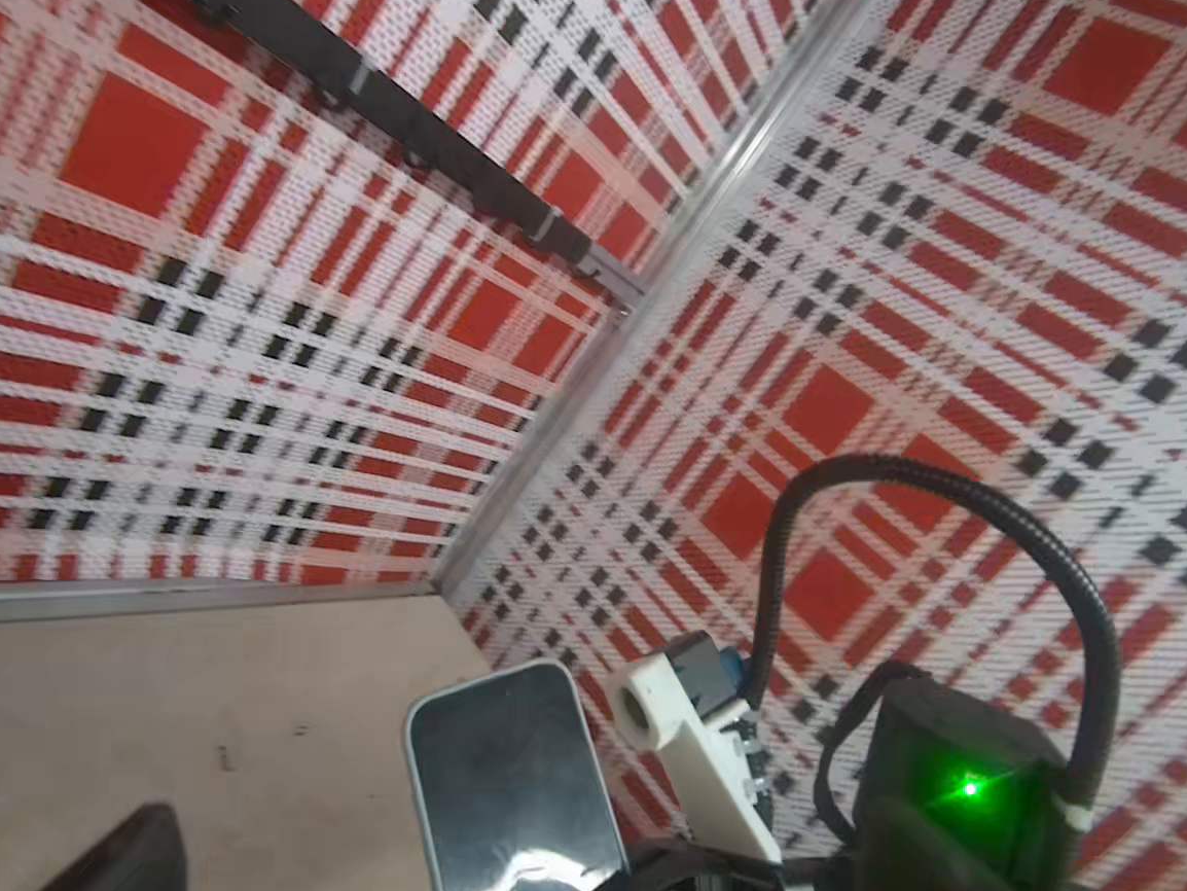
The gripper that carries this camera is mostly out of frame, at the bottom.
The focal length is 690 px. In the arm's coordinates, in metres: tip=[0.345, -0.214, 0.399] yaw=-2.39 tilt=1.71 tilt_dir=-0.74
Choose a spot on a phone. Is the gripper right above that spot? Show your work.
Phone: at (523, 845)
Spot straight below the gripper: below the image
Offset right in the image ≈ 0.075 m
Offset up in the image ≈ 0.136 m
Image right, in the arm's axes = (cos(yaw), sin(yaw)) = (cos(-2.39), sin(-2.39)) = (-0.731, -0.683)
Image up, in the arm's axes = (-sin(yaw), cos(yaw)) = (0.683, -0.731)
Move = offset right · image right + offset up · image up = 0.075 · (-0.731, -0.683) + 0.136 · (0.683, -0.731) = (0.038, -0.151) m
Goal = tip + move = (0.345, -0.214) + (0.038, -0.151) = (0.383, -0.365) m
Distance to move = √(0.038² + (-0.151)²) = 0.156 m
Lined up (within 0.02 m)? 0.156 ≥ 0.02, so no
